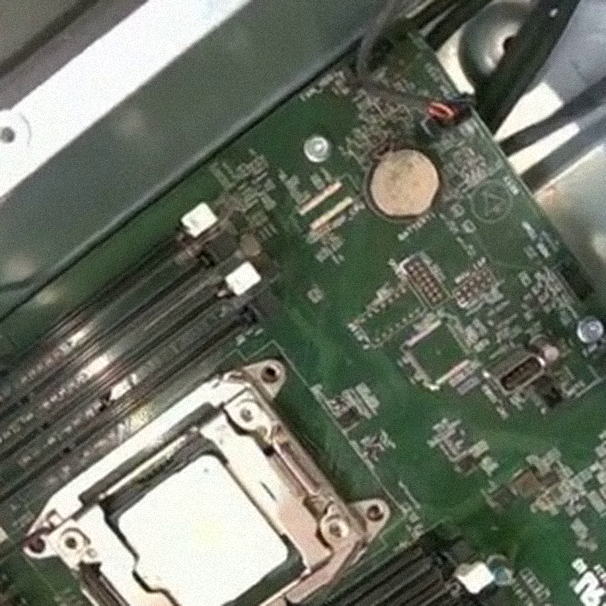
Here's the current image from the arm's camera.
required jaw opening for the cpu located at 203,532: 4 centimetres.
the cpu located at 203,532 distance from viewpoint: 24 centimetres.
